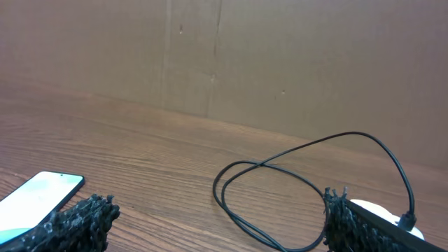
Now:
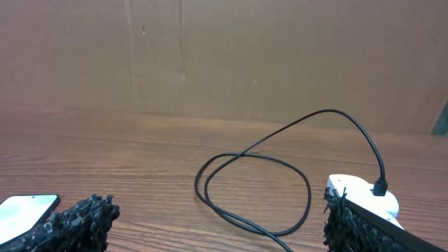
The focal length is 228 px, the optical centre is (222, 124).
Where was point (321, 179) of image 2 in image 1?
hidden
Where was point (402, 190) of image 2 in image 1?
[428, 228]
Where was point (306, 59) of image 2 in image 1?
[338, 77]
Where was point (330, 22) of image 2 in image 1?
[369, 43]
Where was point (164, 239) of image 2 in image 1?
[179, 237]
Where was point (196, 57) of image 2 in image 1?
[228, 62]
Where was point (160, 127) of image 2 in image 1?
[183, 125]
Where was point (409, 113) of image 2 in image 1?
[442, 148]
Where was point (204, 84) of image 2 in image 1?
[232, 89]
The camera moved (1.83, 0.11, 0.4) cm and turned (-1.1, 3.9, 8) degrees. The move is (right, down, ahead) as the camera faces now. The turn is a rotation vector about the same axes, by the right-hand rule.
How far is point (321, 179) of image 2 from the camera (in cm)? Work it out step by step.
Same point in image 1: hidden, so can't triangulate
Depth ~ 40.8 cm
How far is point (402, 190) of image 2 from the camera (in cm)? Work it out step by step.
Same point in image 1: (428, 228)
Lens distortion: small
With the camera's turn undone = (428, 228) rotated by (1.1, -3.9, -8) degrees = (411, 190)
Disparity in x = 411 - 402 = 9 px, too small to triangulate
Depth ~ 38.8 cm
